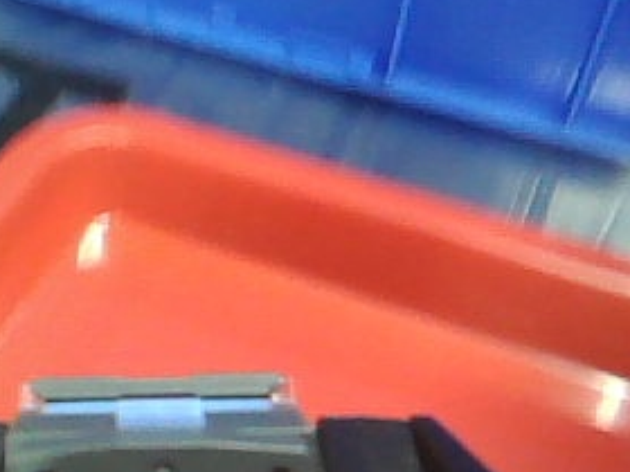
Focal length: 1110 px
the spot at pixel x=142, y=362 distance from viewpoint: 31.8 cm
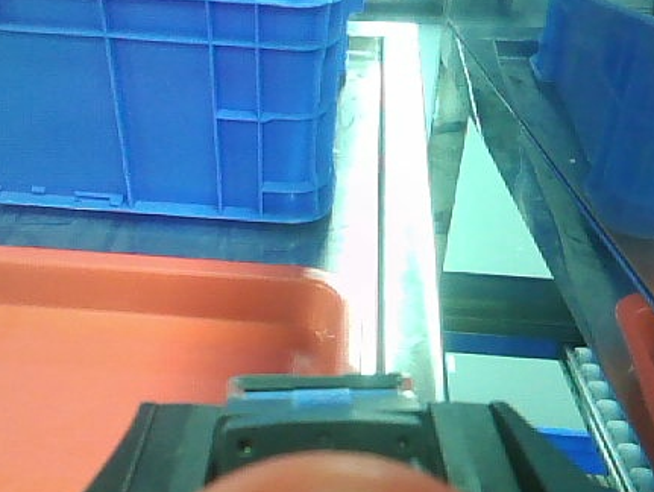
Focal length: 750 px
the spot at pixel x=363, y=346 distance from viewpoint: 42.0 cm
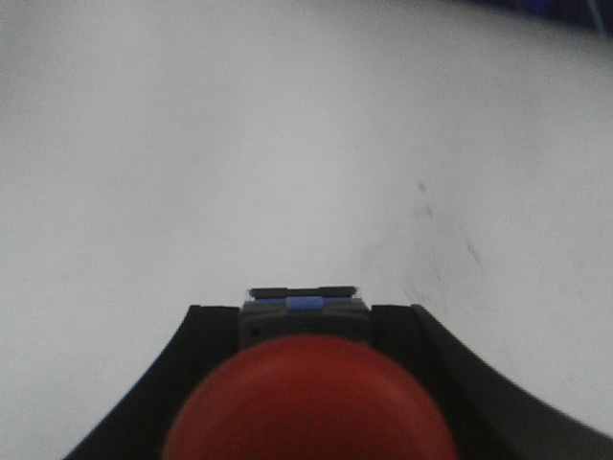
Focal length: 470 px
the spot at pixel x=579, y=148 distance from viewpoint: 36.1 cm
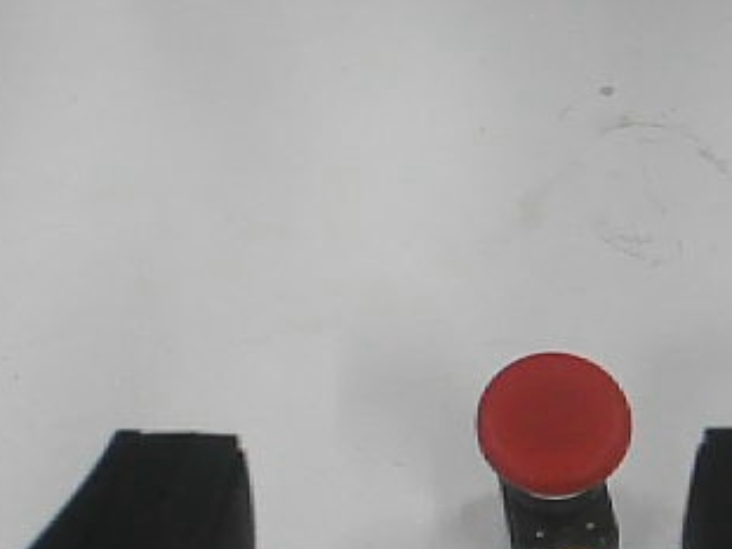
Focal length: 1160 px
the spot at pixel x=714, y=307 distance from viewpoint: 39.0 cm
